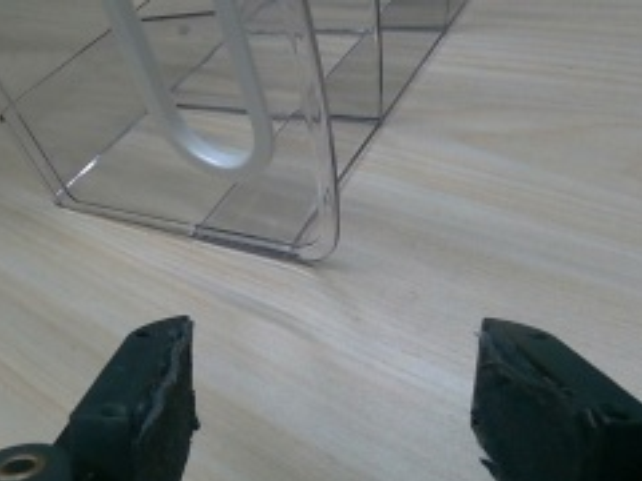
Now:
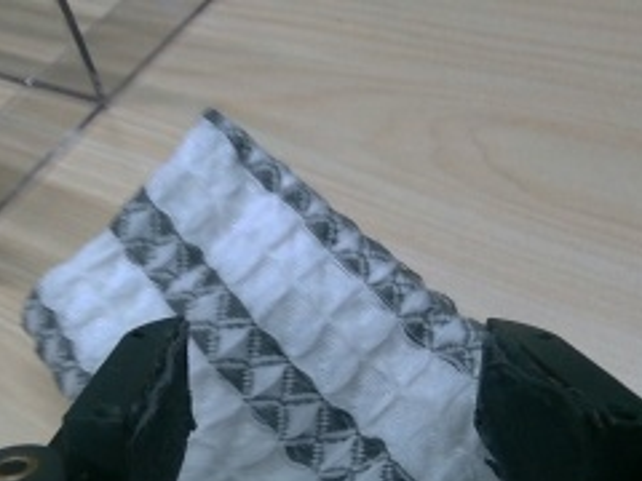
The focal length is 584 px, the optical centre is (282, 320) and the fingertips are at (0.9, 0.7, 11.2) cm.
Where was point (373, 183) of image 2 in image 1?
out of view
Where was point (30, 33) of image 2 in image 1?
[266, 85]
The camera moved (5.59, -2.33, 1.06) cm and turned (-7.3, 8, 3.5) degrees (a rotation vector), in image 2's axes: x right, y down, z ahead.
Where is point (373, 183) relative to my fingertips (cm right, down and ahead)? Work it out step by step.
In image 1: out of view, so can't triangulate
Depth ≈ 17.5 cm
Right of the camera = (x − centre x) × depth / focal length = (373 − 282) × 17.5 / 584 = 2.7 cm
Down from the camera = (y − centre y) × depth / focal length = (183 − 320) × 17.5 / 584 = -4.1 cm
Offset = (right, down, depth) − fingertips = (2.7, -4.1, 17.5) − (0.9, 0.7, 11.2) = (1.8, -4.8, 6.3) cm
Between the fingers? no
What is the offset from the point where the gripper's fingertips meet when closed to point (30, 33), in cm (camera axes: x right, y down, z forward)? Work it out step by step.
In image 1: (266, 85)
Lens distortion: small
Corrected for the turn = (266, 85) rotated by (7.3, -8, -3.5) degrees = (162, -7)
Disparity in x = 162 − 30 = 132 px
Pixels from centre = 162 − 282 = -120 px
Depth = (focal length × move right − pixels from centre × move ahead) / disparity = (584 × 5.59 − (-120) × 1.06) / 132 = (3264.56 − (-127.2)) / 132 = 3391.76 / 132 = 25.7 cm
Right of the camera ≈ -11.2 cm
Down from the camera ≈ -12.8 cm
Offset = (right, down, depth) − fingertips = (-11.2, -12.8, 25.7) − (0.9, 0.7, 11.2) = (-12.1, -13.5, 14.5) cm
Between the fingers? no
